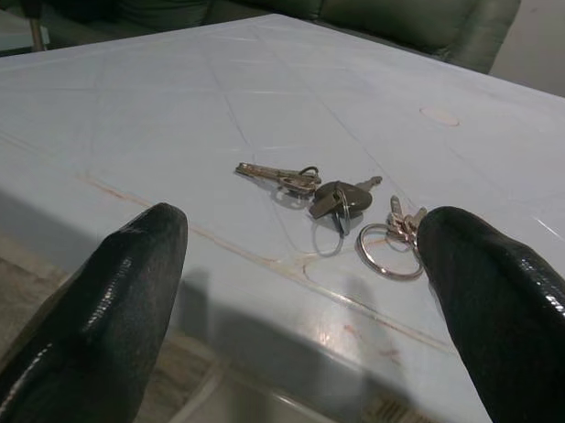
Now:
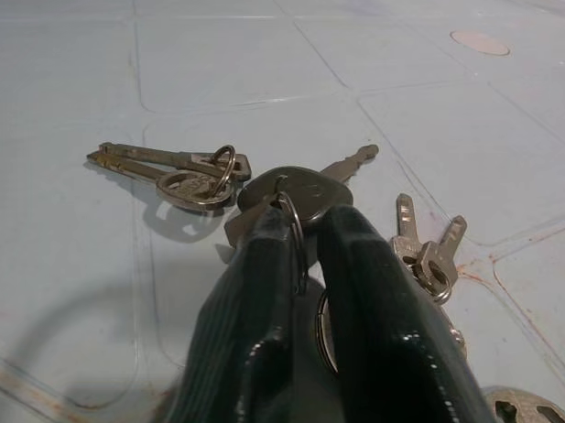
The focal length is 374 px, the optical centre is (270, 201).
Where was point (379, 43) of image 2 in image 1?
[375, 114]
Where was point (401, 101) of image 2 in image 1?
[390, 149]
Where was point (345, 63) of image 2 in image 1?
[355, 126]
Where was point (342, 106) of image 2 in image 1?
[356, 151]
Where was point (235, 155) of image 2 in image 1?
[309, 170]
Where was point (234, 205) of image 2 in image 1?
[313, 196]
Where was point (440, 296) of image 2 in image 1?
[413, 235]
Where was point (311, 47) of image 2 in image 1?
[333, 115]
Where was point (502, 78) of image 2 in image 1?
[452, 139]
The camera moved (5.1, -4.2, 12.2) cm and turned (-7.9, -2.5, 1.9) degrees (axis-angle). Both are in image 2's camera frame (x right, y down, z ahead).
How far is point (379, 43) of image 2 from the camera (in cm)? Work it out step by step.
Match in image 1: (375, 114)
Lens distortion: small
With the camera's turn undone = (375, 114) rotated by (7.9, 2.5, -1.9) degrees = (394, 52)
Disparity in x = 394 - 379 = 15 px
Pixels from centre = 394 - 270 = 124 px
Depth = (focal length × move right - pixels from centre × move ahead) / disparity = (374 × 5.1 - 124 × 12.2) / 15 = (1907.4 - 1512.8) / 15 = 394.6 / 15 = 26.3 cm
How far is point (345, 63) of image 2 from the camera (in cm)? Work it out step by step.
Match in image 1: (355, 126)
Lens distortion: small
With the camera's turn undone = (355, 126) rotated by (7.9, 2.5, -1.9) degrees = (373, 66)
Disparity in x = 373 - 345 = 28 px
Pixels from centre = 373 - 270 = 103 px
Depth = (focal length × move right - pixels from centre × move ahead) / disparity = (374 × 5.1 - 103 × 12.2) / 28 = (1907.4 - 1256.6) / 28 = 650.8 / 28 = 23.2 cm
